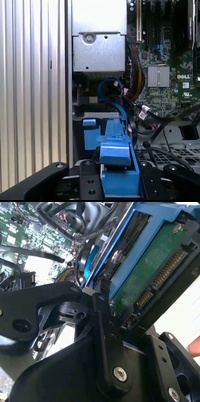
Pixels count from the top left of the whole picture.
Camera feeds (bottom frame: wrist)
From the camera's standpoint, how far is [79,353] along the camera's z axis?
2.89 inches

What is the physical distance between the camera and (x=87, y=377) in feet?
0.21

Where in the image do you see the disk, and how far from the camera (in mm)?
[154,264], 98 mm

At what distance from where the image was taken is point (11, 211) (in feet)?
0.93

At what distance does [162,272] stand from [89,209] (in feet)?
0.82

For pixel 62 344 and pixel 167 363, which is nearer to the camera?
pixel 167 363

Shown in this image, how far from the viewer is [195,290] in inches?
14.54

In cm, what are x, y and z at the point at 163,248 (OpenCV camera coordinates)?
(3.7, -3.2, 9.5)

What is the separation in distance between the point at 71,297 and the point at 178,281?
62mm

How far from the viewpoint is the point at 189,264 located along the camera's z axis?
0.264 feet

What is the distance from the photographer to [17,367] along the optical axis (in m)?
0.06

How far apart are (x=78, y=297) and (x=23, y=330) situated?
45 mm

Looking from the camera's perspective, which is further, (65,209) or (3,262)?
(65,209)

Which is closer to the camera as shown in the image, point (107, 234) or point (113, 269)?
point (113, 269)

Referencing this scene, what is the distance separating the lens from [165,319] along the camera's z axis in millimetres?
418

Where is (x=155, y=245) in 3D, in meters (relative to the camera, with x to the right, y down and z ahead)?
(0.036, -0.037, 0.104)

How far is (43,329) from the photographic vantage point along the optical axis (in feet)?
0.32
